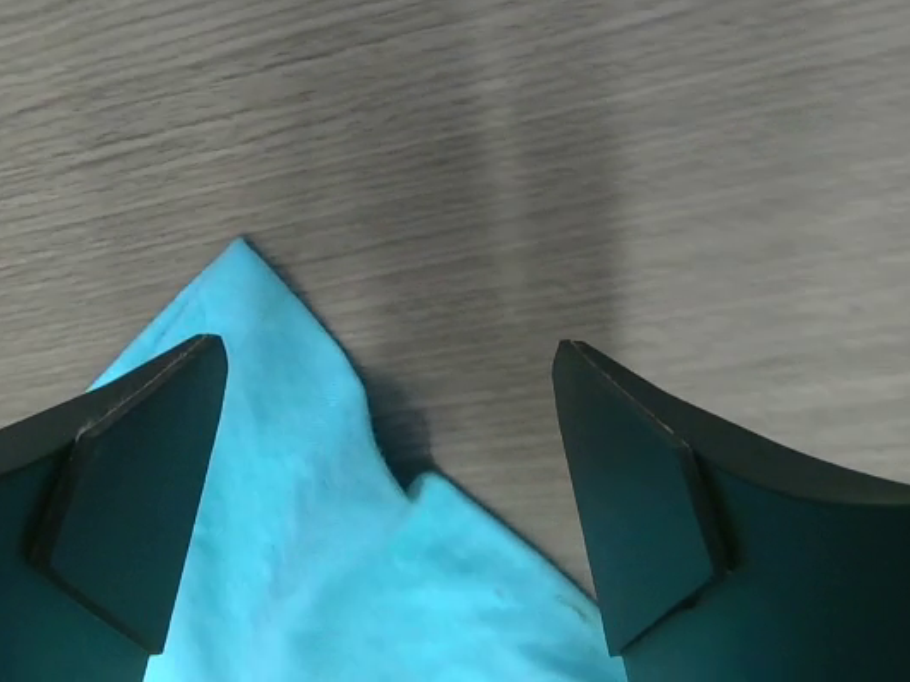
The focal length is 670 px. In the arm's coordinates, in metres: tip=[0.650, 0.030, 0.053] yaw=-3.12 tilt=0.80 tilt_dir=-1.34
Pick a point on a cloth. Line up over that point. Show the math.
Cloth: at (328, 574)
Going straight down, the gripper lands at: (408, 327)
Error right in the image ≈ -0.024 m
Error up in the image ≈ -0.074 m
Image right, in the arm's axes = (cos(yaw), sin(yaw)) = (cos(-3.12), sin(-3.12)) = (-1.000, -0.022)
Image up, in the arm's axes = (-sin(yaw), cos(yaw)) = (0.022, -1.000)
Move = error right × image right + error up × image up = -0.024 × (-1.000, -0.022) + (-0.074) × (0.022, -1.000) = (0.022, 0.075) m
Goal = tip + move = (0.650, 0.030) + (0.022, 0.075) = (0.672, 0.105) m
Distance to move = √(0.022² + 0.075²) = 0.078 m
Lined up before moving (within 0.02 m)? 0.078 ≥ 0.02, so no
